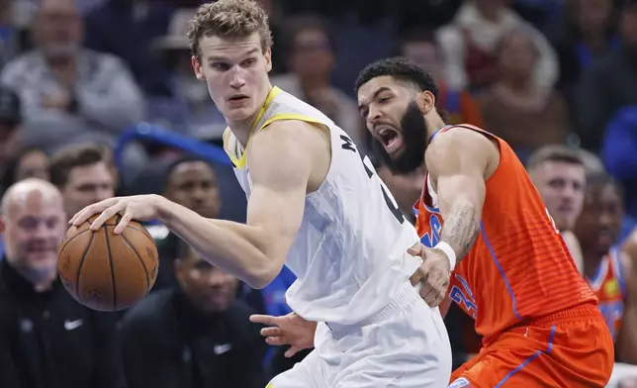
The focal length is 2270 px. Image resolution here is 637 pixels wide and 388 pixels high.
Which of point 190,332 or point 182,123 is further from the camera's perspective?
point 182,123

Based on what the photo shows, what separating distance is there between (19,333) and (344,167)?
5.61 m

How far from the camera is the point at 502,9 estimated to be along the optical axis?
22344mm

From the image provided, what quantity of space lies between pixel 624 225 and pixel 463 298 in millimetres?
8760

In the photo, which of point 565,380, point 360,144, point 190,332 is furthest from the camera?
point 360,144

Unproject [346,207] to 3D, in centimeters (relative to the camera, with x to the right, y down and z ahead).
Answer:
(10, 5, 826)

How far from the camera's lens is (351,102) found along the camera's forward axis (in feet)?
67.9

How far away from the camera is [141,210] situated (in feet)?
23.4

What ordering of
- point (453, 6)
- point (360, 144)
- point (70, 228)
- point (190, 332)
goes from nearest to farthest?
point (70, 228) → point (190, 332) → point (360, 144) → point (453, 6)

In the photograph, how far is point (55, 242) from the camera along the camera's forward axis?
13.8 metres

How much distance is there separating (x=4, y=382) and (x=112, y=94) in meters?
6.41

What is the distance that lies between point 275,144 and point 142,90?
1314 cm

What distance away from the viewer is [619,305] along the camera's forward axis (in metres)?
15.5

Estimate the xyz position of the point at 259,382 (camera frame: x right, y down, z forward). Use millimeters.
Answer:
(-355, 1138, 13680)

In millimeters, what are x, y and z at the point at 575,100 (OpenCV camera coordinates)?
(2507, -913, 22125)

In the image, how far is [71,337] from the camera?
45.1 ft

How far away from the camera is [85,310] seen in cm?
1397

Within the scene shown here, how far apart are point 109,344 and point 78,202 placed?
1.40m

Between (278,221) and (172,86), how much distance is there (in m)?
13.0

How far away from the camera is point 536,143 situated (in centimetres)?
2037

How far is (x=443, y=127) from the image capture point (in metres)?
9.89

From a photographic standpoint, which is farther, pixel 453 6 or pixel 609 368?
pixel 453 6

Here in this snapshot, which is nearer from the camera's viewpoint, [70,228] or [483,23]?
[70,228]
